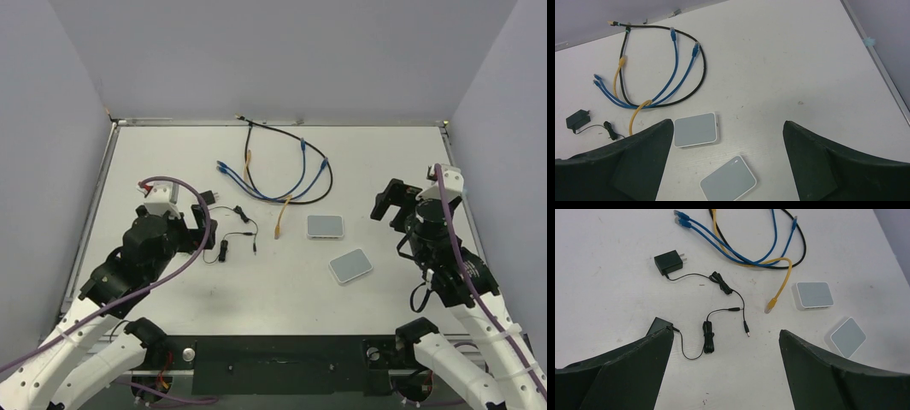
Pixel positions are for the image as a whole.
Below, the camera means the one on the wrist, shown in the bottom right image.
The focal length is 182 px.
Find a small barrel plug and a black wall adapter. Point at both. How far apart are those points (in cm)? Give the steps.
Small barrel plug: pixel (747, 330), depth ~ 39.7 cm
Black wall adapter: pixel (669, 261), depth ~ 37.3 cm
Difference in the image plane ~ 21.8 cm
Depth difference = 39.7 - 37.3 = 2.4 cm
Distance = sqrt(difference in the image plane**2 + depth difference**2) = sqrt(21.8**2 + 2.4**2) = 21.9 cm
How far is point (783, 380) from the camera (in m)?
0.390
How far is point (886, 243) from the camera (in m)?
0.655
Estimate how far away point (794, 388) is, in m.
0.115
